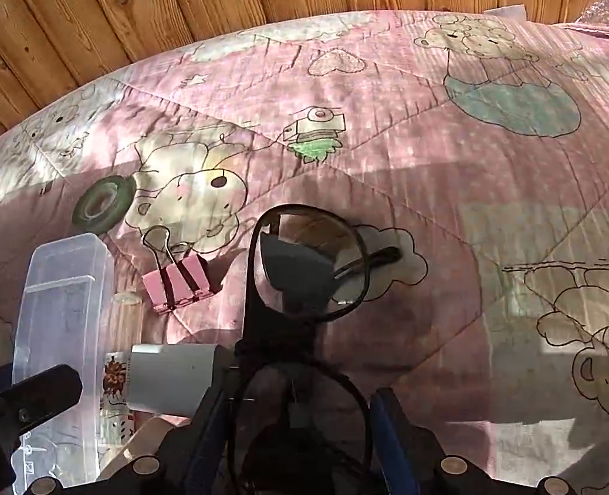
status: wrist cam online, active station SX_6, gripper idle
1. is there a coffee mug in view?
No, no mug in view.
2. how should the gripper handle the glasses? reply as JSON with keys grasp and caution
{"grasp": "hold gently by the frame", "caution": "avoid touching or pressing on the lenses"}
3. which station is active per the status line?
SX_6
4. please estimate depth for the pink clip at [178, 283]
Answer in a sentence.
The pink clip at [178, 283] sits 17.0 cm from the camera.
5. What's the range from the camera to the white adapter at [176, 381]? Answer in a sentence.
In camera coordinates, the white adapter at [176, 381] has a depth of 13.0 cm.
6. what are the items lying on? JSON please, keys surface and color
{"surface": "quilted fabric with cartoon prints", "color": "mostly pink"}
